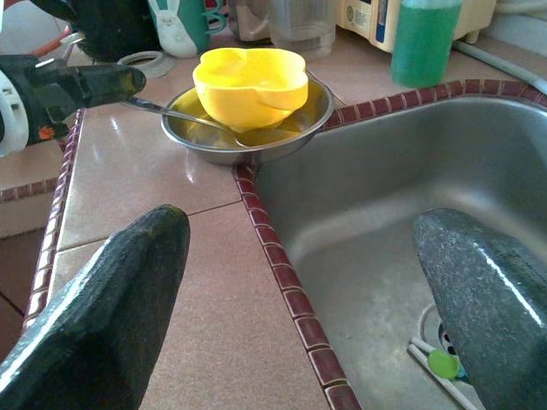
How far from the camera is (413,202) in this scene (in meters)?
0.454

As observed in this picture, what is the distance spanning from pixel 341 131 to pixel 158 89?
0.821ft

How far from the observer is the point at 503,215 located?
417mm

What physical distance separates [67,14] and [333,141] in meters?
0.434

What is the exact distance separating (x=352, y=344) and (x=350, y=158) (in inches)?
7.70

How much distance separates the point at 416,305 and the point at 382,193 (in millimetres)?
141

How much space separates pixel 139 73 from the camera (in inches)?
12.08

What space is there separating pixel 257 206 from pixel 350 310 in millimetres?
174

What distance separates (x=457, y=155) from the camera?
1.384 ft

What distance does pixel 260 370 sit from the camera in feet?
0.591

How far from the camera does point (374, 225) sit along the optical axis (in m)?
0.443

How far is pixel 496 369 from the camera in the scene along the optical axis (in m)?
0.068

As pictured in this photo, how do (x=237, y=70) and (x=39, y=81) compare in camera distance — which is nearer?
(x=39, y=81)

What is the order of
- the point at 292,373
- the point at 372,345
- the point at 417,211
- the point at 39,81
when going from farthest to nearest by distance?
the point at 417,211 → the point at 372,345 → the point at 39,81 → the point at 292,373

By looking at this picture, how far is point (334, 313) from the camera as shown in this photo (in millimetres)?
368

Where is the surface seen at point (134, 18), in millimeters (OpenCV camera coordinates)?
(-207, -278, 513)

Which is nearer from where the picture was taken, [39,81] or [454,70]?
[39,81]

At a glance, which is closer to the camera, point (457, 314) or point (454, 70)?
point (457, 314)

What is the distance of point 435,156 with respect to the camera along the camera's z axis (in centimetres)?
42.7

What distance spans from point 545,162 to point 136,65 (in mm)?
510

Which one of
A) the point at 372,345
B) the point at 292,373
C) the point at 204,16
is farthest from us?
the point at 204,16

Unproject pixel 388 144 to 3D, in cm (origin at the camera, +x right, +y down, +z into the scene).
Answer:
(13.3, -6.9, 39.8)

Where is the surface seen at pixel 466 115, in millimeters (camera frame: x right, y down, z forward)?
(219, -102, 392)
